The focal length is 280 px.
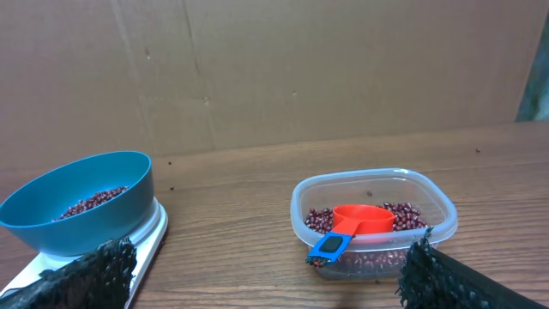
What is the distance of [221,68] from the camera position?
569mm

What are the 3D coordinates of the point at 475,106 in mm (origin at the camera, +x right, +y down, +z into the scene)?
(433, -100, 586)

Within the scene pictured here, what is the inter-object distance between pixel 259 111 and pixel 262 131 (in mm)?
48

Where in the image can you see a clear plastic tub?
[371,259]

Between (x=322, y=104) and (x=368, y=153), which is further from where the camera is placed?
(x=322, y=104)

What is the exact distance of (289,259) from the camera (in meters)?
0.326

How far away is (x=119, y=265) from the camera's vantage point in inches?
3.38

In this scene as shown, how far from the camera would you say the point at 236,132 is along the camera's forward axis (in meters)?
0.628

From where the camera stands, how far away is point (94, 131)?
63.8cm

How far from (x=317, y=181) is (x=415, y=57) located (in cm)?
38.1

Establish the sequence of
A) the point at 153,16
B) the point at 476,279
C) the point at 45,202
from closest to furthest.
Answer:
1. the point at 476,279
2. the point at 45,202
3. the point at 153,16

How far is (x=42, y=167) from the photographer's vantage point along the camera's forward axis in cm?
67.8

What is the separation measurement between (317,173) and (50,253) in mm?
385

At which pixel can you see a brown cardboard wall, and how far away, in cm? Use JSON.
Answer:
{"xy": [299, 69], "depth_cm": 56.6}

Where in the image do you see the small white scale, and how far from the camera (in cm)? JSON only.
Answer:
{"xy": [147, 236], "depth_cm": 35.4}

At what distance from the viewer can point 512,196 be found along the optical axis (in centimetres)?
38.0

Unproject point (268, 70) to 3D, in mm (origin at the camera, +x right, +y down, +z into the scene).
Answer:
(-7, -168, 569)

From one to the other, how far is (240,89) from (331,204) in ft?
1.112

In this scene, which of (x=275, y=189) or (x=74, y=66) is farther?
(x=74, y=66)

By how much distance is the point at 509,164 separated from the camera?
450 mm

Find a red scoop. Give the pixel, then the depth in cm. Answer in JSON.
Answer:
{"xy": [353, 225], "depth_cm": 25.9}

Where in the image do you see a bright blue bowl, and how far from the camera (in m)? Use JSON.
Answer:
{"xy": [77, 202], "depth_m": 0.403}
